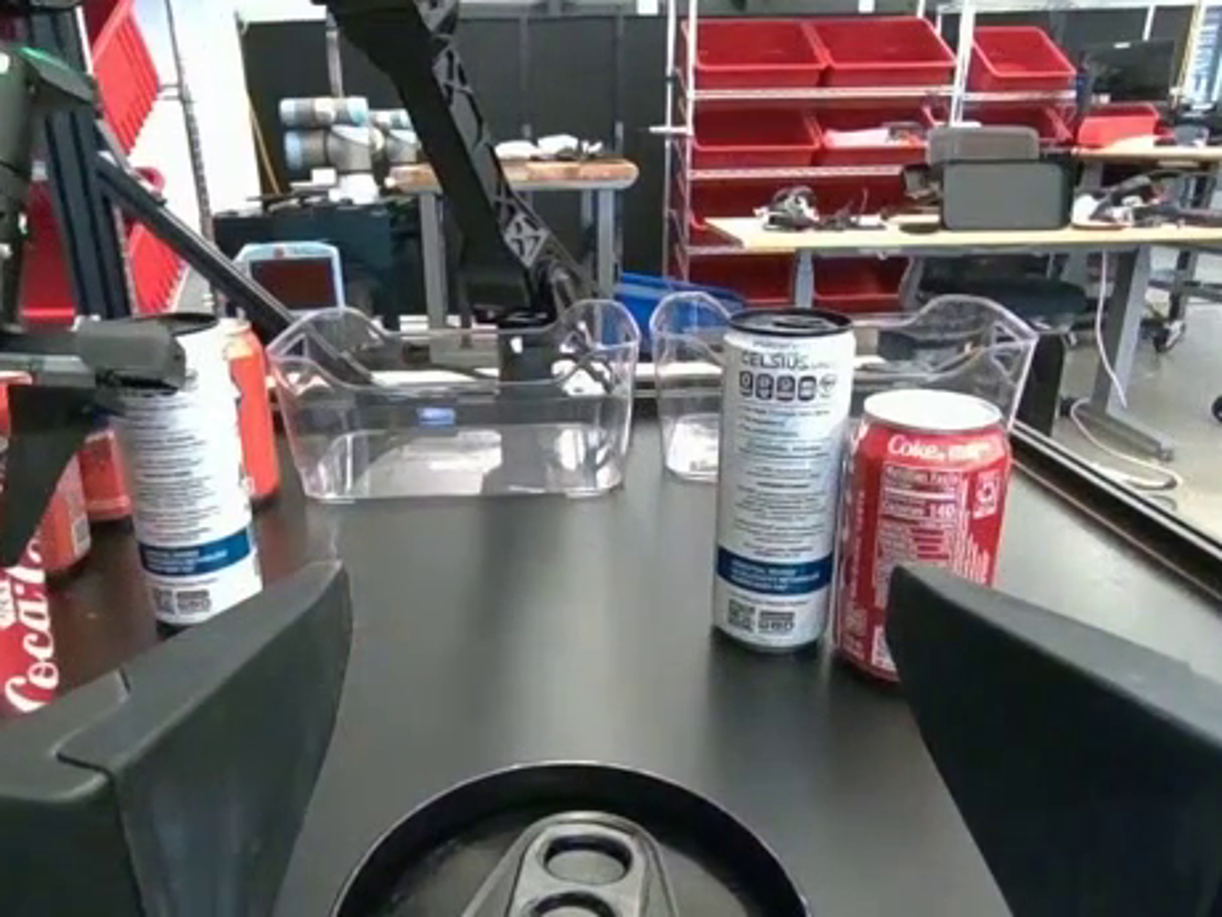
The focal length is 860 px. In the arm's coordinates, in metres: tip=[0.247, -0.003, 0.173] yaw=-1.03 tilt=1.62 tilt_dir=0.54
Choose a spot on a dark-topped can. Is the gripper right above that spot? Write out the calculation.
Dark-topped can: at (579, 852)
Going straight down, the gripper lands: below the image
Offset right in the image ≈ -0.007 m
Offset up in the image ≈ -0.012 m, after correcting for the viewing angle (in raw pixels, the point is above the landing spot)
Image right, in the arm's axes = (cos(yaw), sin(yaw)) = (cos(-1.03), sin(-1.03)) = (0.515, -0.857)
Image up, in the arm's axes = (-sin(yaw), cos(yaw)) = (0.857, 0.515)
Move = offset right × image right + offset up × image up = -0.007 × (0.515, -0.857) + (-0.012) × (0.857, 0.515) = (-0.014, 0.000) m
Target = tip + move = (0.247, -0.003) + (-0.014, 0.000) = (0.233, -0.003) m
Length of the move = √((-0.014)² + 0.000²) = 0.014 m
Lined up (within 0.02 m)? 0.014 < 0.02, so yes
